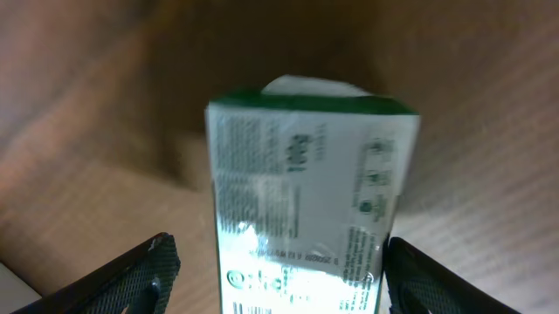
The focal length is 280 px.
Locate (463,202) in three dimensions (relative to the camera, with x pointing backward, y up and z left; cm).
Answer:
(-10.2, -1.7, -6.8)

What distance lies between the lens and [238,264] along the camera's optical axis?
82 millimetres

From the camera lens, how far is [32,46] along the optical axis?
105 millimetres

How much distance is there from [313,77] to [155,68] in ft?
0.186

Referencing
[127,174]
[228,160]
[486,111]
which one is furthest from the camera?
[127,174]

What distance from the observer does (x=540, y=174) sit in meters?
0.095

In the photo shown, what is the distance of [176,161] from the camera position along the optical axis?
113mm

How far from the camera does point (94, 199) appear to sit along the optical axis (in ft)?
0.410

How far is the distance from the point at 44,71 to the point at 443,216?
0.530 ft

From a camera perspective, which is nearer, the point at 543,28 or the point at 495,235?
the point at 543,28

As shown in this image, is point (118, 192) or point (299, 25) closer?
point (299, 25)

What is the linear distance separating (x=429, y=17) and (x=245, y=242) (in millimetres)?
86

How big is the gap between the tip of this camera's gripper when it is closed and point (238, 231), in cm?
2.5

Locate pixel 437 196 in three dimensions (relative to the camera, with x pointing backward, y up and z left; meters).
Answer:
(-0.103, -0.015, -0.058)

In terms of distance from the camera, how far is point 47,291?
14.9 cm

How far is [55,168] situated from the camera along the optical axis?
0.402ft

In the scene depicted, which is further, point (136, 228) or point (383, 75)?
point (136, 228)

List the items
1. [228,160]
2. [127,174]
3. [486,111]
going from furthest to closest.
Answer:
[127,174] → [486,111] → [228,160]

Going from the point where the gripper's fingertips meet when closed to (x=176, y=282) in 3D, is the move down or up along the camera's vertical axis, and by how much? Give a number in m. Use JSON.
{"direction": "down", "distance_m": 0.026}

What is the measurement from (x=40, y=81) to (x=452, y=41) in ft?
0.486

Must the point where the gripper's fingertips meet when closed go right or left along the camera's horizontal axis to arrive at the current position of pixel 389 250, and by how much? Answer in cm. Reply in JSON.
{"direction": "right", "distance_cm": 3.6}

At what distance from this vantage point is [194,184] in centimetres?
11.5

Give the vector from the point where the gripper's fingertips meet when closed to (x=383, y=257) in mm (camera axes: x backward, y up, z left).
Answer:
(17, 6, -30)

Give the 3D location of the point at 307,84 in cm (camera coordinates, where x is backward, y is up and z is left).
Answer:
(-9.4, 2.4, -1.0)

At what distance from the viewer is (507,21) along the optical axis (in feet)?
0.271

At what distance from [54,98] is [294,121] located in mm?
104

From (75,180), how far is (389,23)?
138 millimetres
